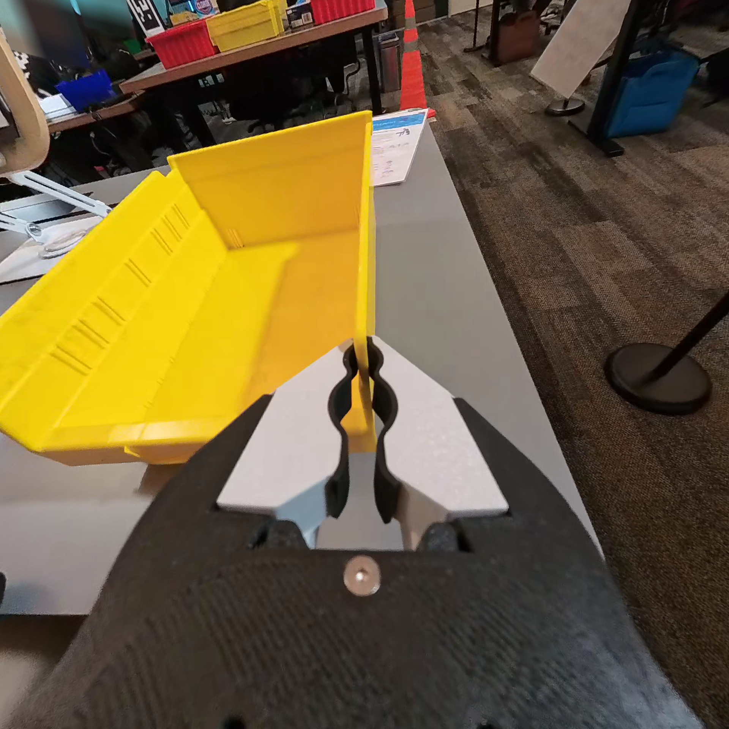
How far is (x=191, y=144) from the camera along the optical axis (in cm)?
271.4

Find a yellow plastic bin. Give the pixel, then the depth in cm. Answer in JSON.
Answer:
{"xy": [221, 307], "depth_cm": 30.2}

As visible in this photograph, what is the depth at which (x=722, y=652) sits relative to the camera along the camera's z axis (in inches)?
22.97

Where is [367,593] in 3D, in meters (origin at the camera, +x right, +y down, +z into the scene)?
(0.000, 0.039, 0.052)

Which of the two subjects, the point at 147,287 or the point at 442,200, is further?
the point at 442,200

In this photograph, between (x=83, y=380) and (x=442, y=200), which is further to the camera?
(x=442, y=200)

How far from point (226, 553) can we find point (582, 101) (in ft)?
10.29

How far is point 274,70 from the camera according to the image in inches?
56.66

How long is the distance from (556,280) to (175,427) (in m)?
1.44

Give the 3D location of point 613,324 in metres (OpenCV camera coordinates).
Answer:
(0.863, -0.139, 1.062)

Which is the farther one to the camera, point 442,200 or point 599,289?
point 599,289

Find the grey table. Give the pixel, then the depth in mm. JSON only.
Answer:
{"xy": [426, 276], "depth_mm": 285}

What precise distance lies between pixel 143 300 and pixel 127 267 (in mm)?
27

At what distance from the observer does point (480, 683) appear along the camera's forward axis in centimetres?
4.0

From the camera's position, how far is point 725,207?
4.265 feet

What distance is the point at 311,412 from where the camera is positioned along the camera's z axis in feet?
0.29

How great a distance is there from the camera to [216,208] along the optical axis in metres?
0.33

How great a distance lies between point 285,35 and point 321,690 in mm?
2030

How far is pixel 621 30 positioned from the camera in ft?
4.93
